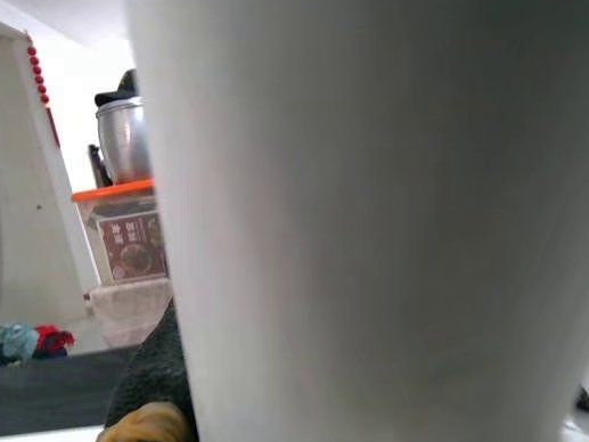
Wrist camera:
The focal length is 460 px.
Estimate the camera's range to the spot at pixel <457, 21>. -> ~0.039 m
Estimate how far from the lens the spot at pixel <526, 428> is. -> ~0.058 m
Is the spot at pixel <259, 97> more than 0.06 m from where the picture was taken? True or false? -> false
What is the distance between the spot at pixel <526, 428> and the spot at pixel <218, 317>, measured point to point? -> ~0.041 m
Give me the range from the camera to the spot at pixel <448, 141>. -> ~0.042 m
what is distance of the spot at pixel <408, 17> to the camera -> ~0.039 m
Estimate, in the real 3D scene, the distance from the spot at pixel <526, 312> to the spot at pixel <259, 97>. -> ~0.036 m
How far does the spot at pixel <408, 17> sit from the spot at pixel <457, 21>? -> ~0.004 m
